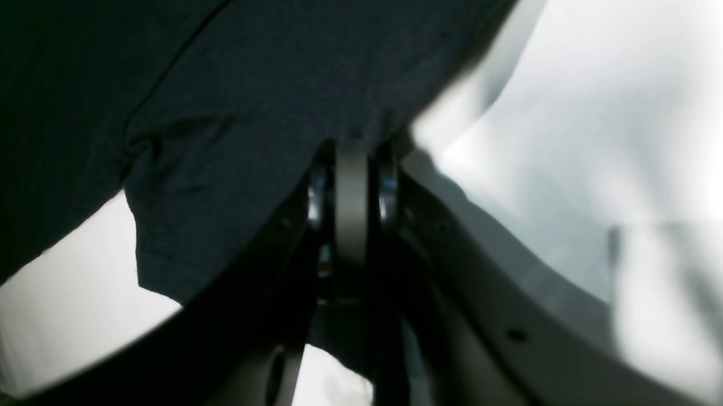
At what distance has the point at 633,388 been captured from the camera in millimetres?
47

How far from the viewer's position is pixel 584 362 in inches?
2.02

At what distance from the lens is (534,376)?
4.9cm

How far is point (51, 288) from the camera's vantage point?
265mm

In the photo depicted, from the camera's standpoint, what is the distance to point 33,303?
0.292 metres

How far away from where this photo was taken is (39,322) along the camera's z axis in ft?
0.969

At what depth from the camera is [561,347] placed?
5.4 centimetres
